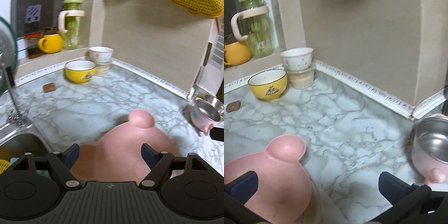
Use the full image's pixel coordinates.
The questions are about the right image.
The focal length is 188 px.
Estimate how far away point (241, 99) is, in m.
0.628
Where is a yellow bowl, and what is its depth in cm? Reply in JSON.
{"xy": [268, 85], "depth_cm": 53.0}
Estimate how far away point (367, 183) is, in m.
0.317
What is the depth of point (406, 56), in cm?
31.4
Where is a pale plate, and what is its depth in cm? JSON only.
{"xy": [315, 207], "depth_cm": 26.0}
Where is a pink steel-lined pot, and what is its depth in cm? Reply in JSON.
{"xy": [444, 149], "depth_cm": 31.2}
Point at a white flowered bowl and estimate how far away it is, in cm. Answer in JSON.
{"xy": [297, 59], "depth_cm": 55.6}
